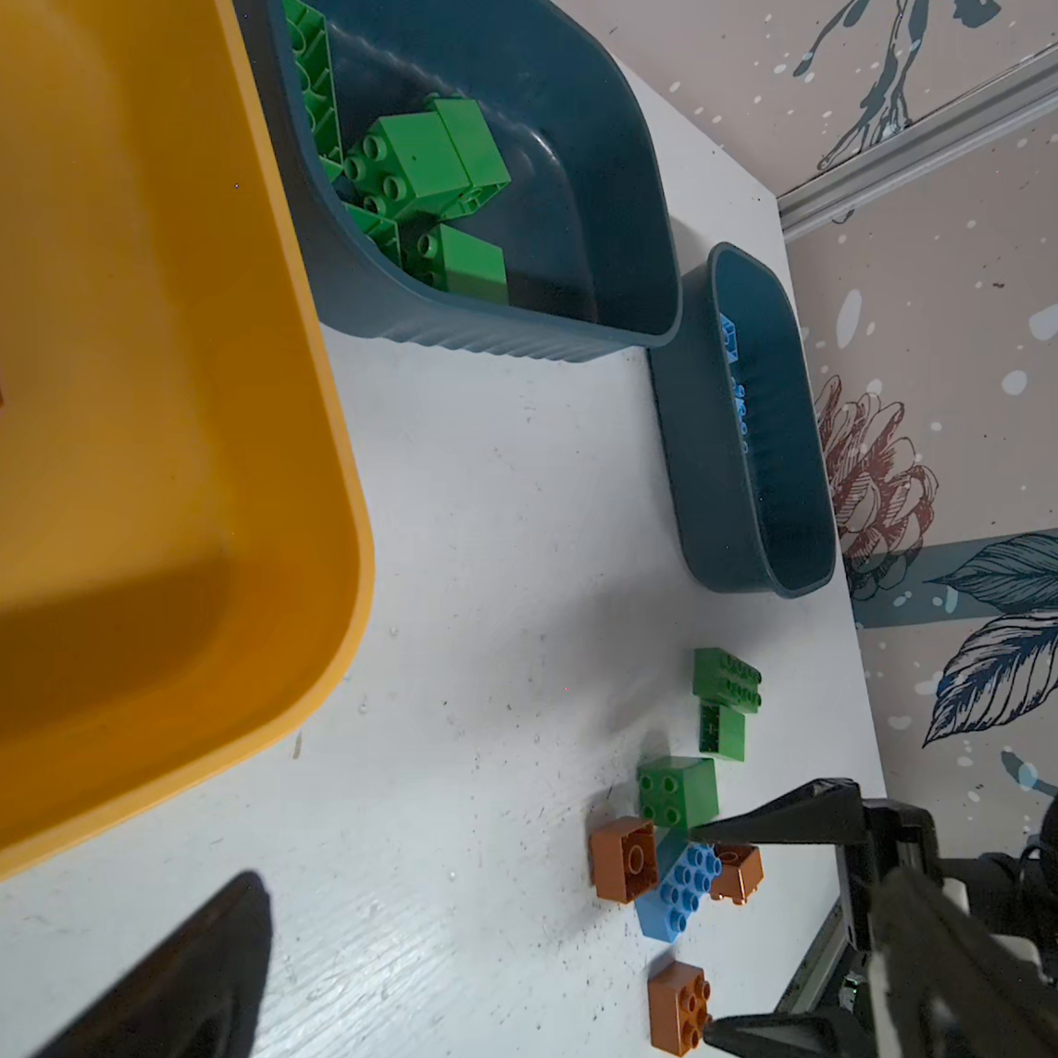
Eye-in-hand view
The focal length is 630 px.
If this photo were flipped upside down, would the green brick at (728, 684) appear above the blue brick at (690, 865)?
no
Moving the green brick at (728, 684) the least distance sideways to touch a side border, which border, left or right, would it touch?
right
If this image were projected onto a see-through screen, is the green brick at (728, 684) on the right or left for viewers on the projector's side?
right
